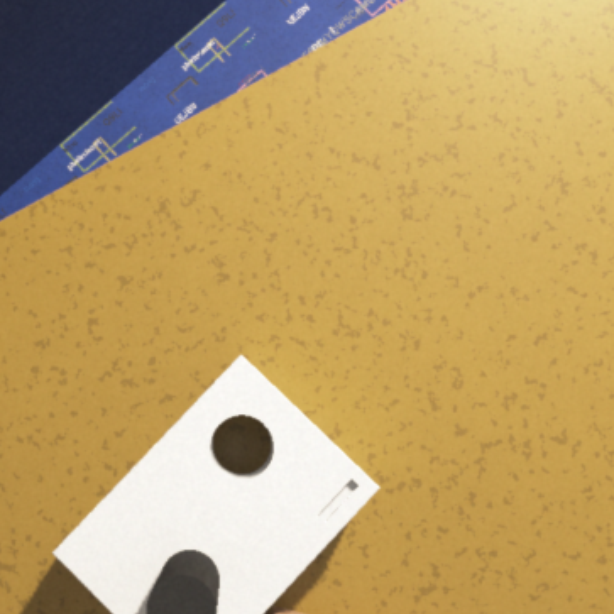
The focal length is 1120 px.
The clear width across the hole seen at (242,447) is 2.6 cm.
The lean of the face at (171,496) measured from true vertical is 90°.
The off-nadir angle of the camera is 6°.
